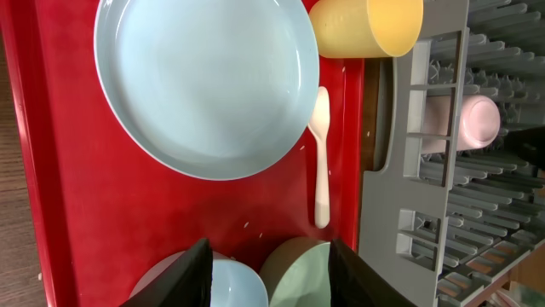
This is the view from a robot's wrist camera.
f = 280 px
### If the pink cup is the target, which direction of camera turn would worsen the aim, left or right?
left

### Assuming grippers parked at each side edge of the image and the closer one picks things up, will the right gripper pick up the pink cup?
yes

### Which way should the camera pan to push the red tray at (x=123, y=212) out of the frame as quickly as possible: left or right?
right

